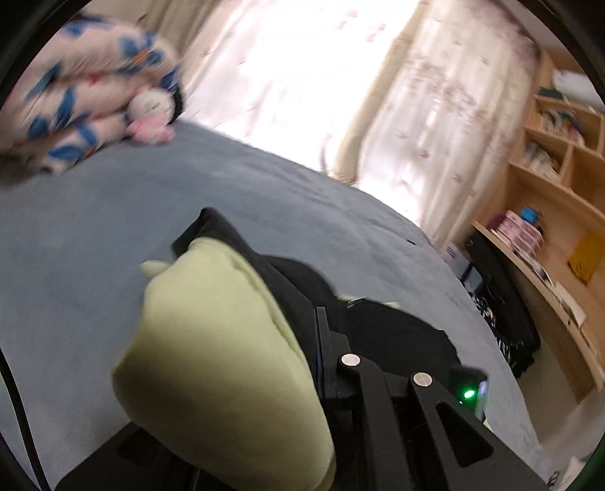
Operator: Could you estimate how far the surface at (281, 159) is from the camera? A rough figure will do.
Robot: 96 centimeters.
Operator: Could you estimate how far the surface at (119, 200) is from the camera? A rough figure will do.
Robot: 30 centimeters.
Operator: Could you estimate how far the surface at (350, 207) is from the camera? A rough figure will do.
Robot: 81 centimeters.
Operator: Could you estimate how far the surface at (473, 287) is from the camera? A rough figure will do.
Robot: 96 centimeters.
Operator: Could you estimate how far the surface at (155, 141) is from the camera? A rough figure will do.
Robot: 52 centimeters.
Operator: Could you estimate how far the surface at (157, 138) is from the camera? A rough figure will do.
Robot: 52 centimeters.
